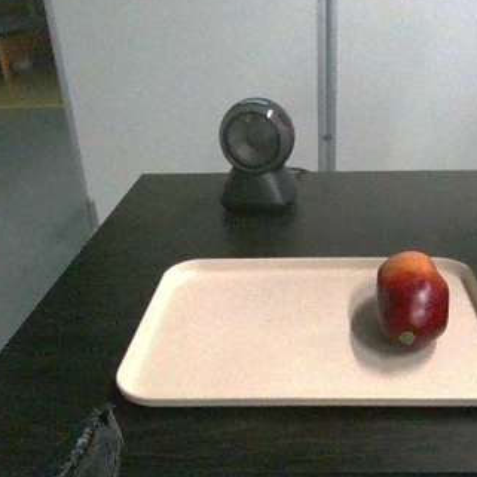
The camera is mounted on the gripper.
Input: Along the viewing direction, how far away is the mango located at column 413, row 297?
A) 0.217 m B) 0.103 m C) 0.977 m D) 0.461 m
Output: D
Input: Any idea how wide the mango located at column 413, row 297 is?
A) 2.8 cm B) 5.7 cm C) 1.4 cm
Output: B
